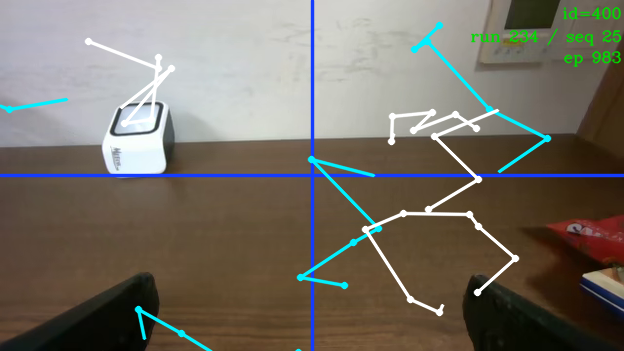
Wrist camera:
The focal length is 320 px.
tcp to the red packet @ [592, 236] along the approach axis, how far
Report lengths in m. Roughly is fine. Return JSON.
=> {"result_m": 0.20}
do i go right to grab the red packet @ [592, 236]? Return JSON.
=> {"result": true}
